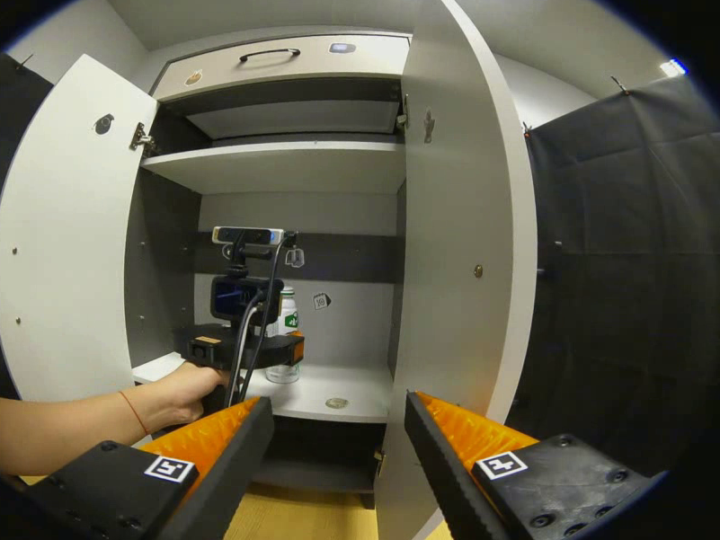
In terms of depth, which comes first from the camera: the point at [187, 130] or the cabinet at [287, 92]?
cabinet at [287, 92]
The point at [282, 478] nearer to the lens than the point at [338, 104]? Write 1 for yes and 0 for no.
1
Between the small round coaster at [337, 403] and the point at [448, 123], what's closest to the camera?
point at [448, 123]
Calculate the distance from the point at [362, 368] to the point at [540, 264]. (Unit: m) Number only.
0.870
